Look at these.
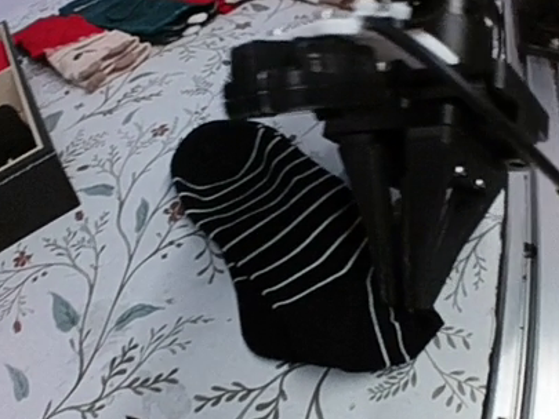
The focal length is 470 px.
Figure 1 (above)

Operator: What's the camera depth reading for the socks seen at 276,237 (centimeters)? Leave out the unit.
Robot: 24.3
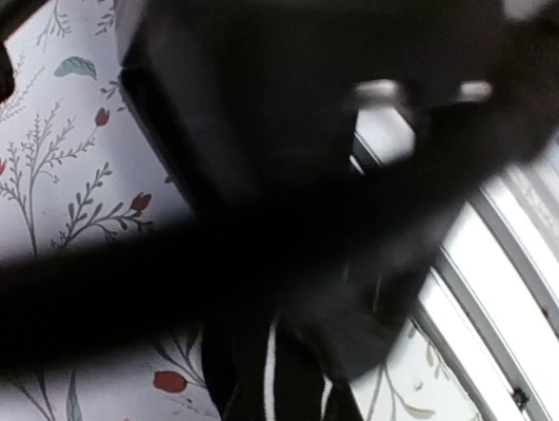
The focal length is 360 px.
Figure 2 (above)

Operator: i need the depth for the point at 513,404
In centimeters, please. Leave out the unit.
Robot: 9.5
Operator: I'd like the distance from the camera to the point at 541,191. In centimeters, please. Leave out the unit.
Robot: 11.9
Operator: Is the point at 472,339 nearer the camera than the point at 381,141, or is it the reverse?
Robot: point at 472,339
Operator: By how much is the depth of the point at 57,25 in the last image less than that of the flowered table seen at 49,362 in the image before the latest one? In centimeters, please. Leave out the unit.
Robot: 6.0
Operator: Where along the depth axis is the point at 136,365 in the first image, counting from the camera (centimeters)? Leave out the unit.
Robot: 20.8
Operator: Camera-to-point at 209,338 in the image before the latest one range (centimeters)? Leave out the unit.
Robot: 21.5
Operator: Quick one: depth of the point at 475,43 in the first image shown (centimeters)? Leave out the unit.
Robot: 19.3
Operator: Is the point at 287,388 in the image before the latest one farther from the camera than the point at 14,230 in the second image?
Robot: yes
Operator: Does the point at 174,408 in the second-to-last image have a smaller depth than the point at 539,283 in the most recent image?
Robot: no
